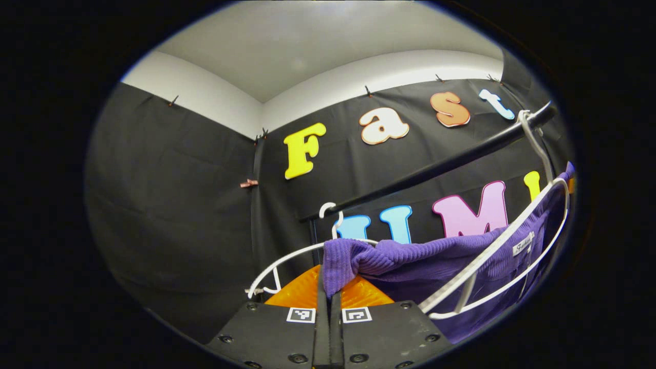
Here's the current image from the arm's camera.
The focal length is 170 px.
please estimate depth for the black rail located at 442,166 About 155 mm from the camera.
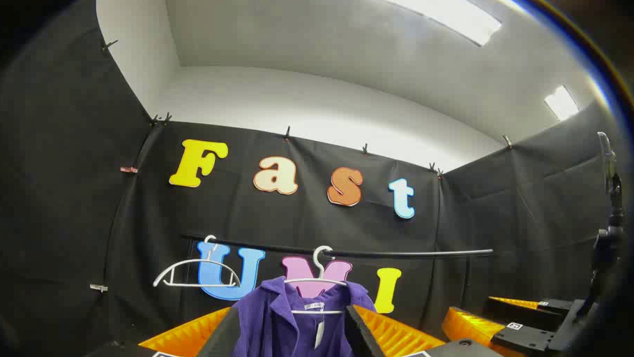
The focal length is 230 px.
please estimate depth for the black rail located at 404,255 About 448 mm from the camera.
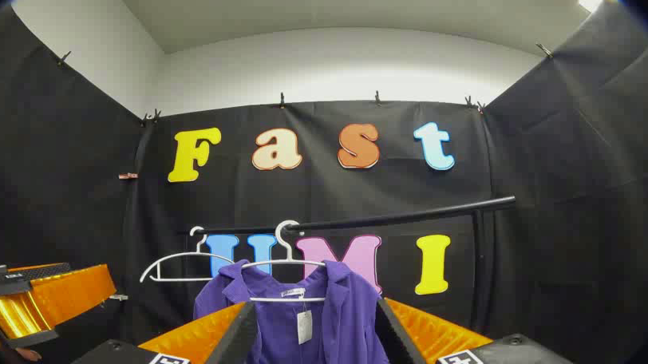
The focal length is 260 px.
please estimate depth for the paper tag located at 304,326 About 474 mm from the camera.
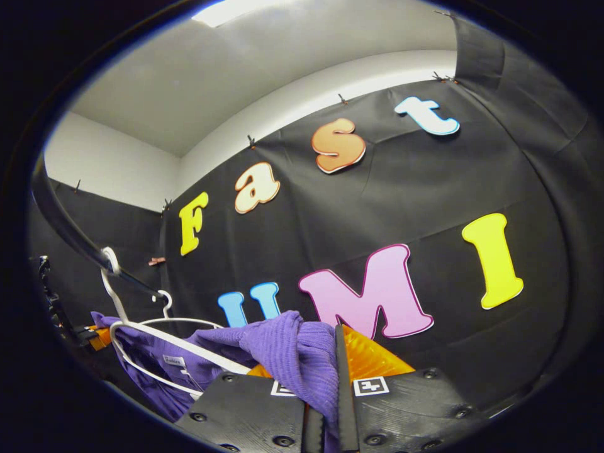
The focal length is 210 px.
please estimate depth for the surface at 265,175 About 808 mm from the camera.
